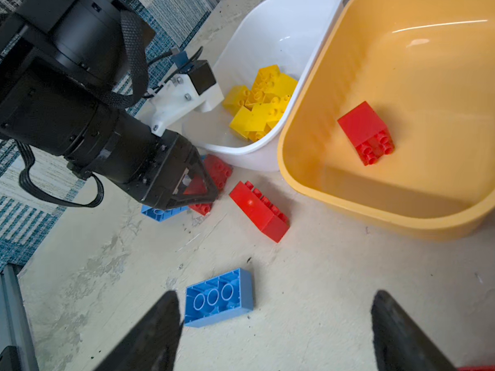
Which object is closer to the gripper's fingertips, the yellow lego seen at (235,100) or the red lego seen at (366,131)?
red lego
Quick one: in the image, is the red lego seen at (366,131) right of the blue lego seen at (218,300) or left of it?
right
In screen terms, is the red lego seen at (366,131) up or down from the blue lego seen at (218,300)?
up
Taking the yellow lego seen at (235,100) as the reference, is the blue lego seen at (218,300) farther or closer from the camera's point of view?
closer
